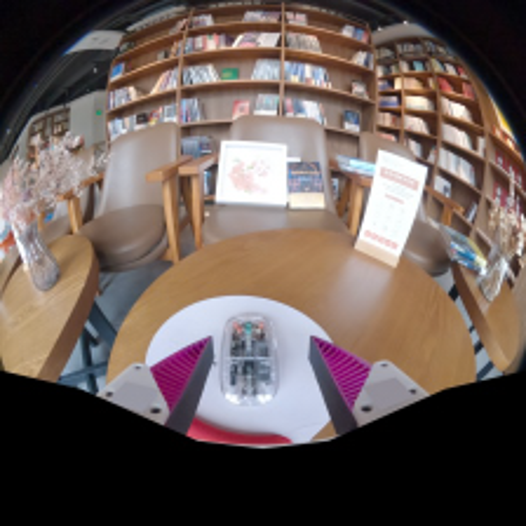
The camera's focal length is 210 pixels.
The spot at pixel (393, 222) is nine centimetres above the table.
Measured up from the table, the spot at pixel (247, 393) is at two centimetres.
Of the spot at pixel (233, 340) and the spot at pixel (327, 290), the spot at pixel (327, 290) is lower.
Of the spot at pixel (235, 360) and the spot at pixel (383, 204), the spot at pixel (235, 360) is lower.
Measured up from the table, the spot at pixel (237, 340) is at three centimetres.
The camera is twenty-three centimetres above the table.
